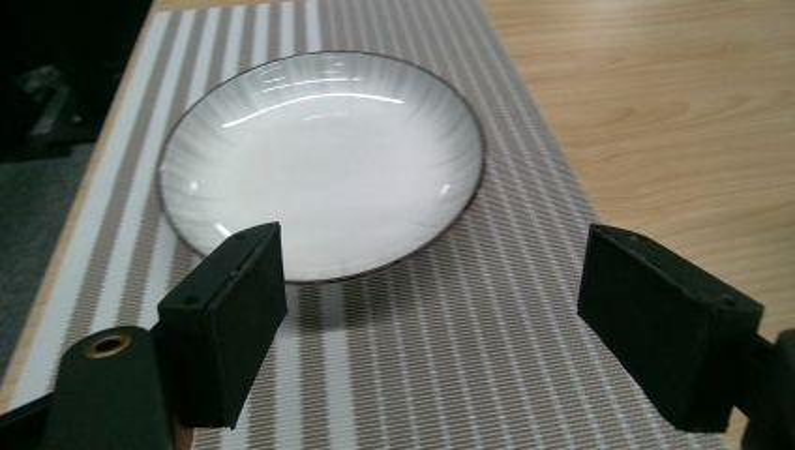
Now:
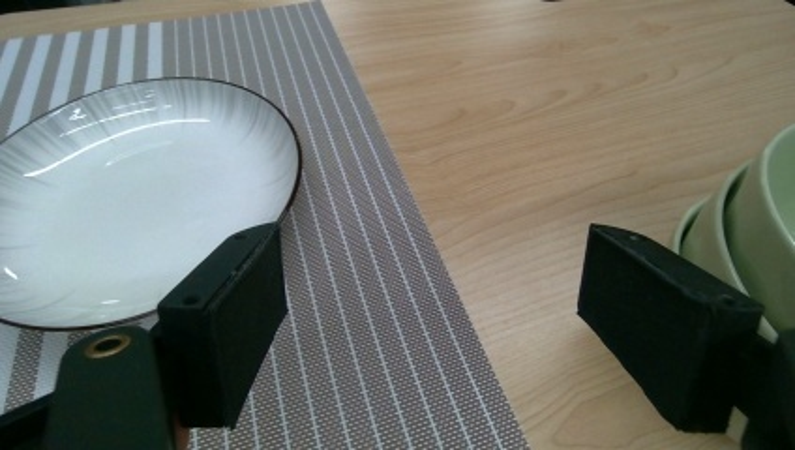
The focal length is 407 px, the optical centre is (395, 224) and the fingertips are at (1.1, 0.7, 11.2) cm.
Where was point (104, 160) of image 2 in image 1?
[274, 125]
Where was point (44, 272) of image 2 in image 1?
[232, 226]
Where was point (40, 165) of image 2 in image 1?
[223, 123]
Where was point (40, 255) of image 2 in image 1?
[227, 209]
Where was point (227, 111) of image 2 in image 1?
[395, 88]
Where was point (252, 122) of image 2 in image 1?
[420, 102]
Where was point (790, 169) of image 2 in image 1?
out of view
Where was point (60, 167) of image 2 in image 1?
[238, 127]
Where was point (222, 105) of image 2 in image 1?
[390, 82]
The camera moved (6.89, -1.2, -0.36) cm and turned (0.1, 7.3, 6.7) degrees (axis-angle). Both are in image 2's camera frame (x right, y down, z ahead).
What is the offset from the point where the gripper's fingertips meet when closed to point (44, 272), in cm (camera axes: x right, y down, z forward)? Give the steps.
Same point in image 1: (232, 226)
Lens distortion: small
With the camera's turn undone = (232, 226) rotated by (-0.1, -7.3, -6.7) degrees = (170, 250)
Shift in x = 170 - 44 = 126 px
Pixels from centre = 170 - 395 = -225 px
Depth = (focal length * move right - pixels from centre * move ahead) / shift = (407 * 6.89 - (-225) * (-0.36)) / 126 = (2804.23 - 81) / 126 = 2723.23 / 126 = 21.6 cm
Right of the camera: about -18.9 cm
Down from the camera: about 2.6 cm
Offset = (right, down, depth) - fingertips = (-18.9, 2.6, 21.6) - (1.1, 0.7, 11.2) = (-20.0, 1.9, 10.4) cm
Is that point where the fingertips would close? no
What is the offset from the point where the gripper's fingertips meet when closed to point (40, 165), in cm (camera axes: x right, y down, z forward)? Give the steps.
Same point in image 1: (223, 123)
Lens distortion: small
With the camera's turn undone = (223, 123) rotated by (-0.1, -7.3, -6.7) degrees = (147, 142)
Shift in x = 147 - 40 = 107 px
Pixels from centre = 147 - 395 = -248 px
Depth = (focal length * move right - pixels from centre * move ahead) / shift = (407 * 6.89 - (-248) * (-0.36)) / 107 = (2804.23 - 89.28) / 107 = 2714.95 / 107 = 25.4 cm
Right of the camera: about -22.4 cm
Down from the camera: about -3.7 cm
Offset = (right, down, depth) - fingertips = (-22.4, -3.7, 25.4) - (1.1, 0.7, 11.2) = (-23.5, -4.4, 14.2) cm
Is that point where the fingertips would close? no
